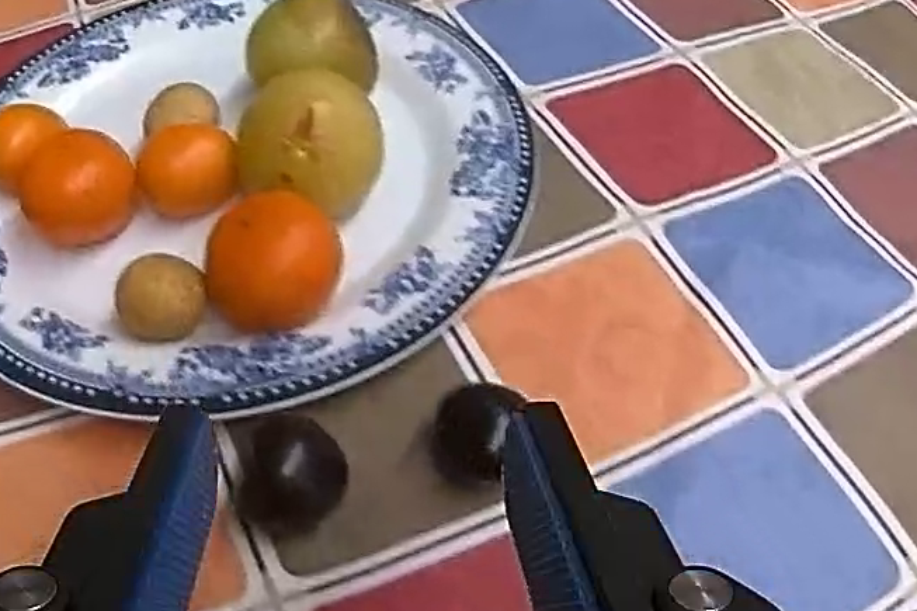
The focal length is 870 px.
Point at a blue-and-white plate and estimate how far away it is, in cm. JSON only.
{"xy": [436, 225], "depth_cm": 27.4}
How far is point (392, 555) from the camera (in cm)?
20.6
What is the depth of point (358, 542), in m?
0.208
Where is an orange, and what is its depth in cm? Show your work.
Location: (273, 250)
Edges: (273, 190), (273, 330)
Size in the image = 330 - 190 = 140 px
Physical size ≈ 4.0 cm
Depth = focal length × physical size / size in the image = 870 × 4.0 / 140 = 24.9 cm
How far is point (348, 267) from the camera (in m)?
0.270
